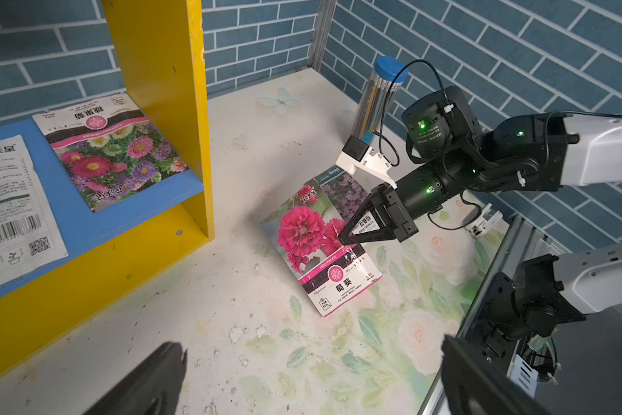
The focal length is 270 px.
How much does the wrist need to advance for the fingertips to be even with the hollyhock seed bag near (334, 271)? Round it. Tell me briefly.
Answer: That'd be 24 centimeters.
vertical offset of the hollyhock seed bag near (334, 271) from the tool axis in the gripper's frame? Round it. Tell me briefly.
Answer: Go 19 centimeters down.
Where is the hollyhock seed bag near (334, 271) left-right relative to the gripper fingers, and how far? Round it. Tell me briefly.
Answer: About 3 centimeters right, I think.
